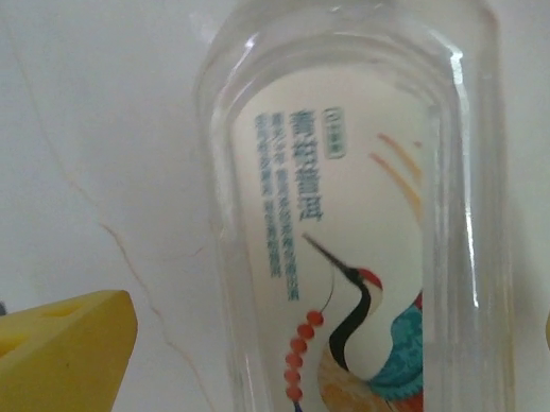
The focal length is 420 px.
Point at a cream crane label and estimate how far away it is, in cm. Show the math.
Position in the image: (329, 139)
Endpoints: (245, 241), (420, 241)
Size in the image = 420 - 245 = 175 px
Actual size ≈ 2.9 cm
Distance from the camera = focal length · actual size / size in the image = 420 · 2.9 / 175 = 7.0 cm
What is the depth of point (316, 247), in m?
0.066
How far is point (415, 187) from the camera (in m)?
0.063
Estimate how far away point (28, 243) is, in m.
0.160
